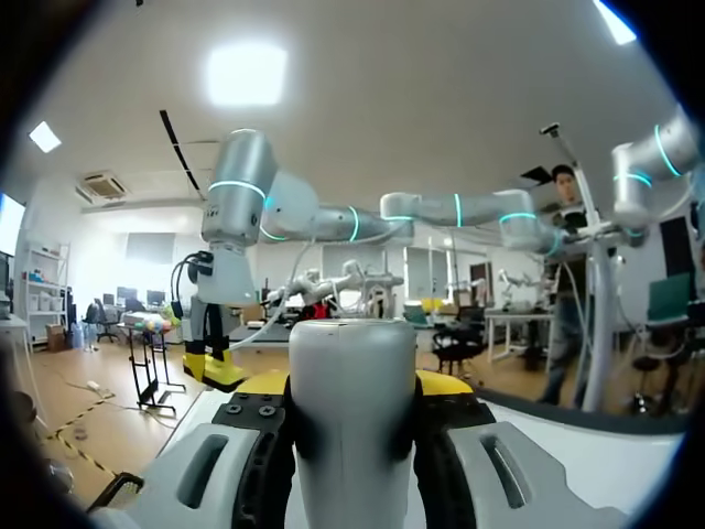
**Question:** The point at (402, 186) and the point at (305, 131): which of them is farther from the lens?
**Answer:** the point at (402, 186)

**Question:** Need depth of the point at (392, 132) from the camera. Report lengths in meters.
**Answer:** 2.09m

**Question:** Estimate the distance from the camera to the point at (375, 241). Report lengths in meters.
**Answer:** 0.63m

